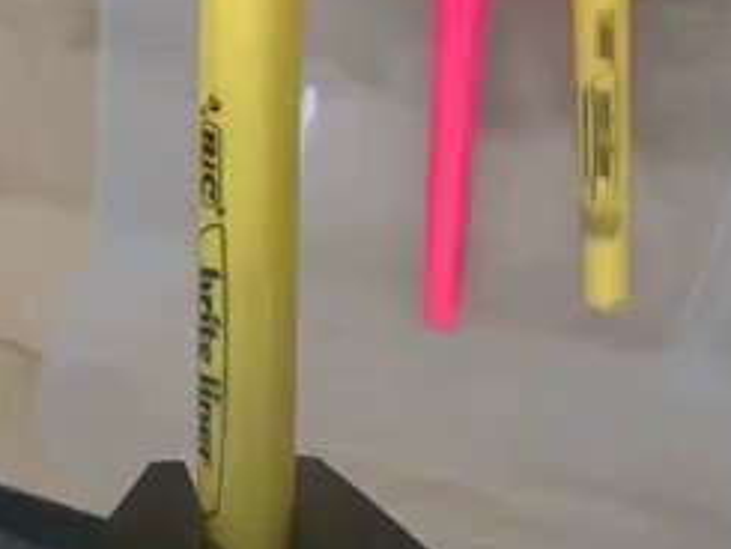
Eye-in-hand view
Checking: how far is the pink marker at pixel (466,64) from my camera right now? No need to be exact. 22 centimeters
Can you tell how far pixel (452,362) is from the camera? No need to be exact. 26 centimeters
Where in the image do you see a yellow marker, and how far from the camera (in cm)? (249,150), 9 centimeters
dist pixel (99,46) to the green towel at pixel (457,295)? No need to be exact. No green towel in this image
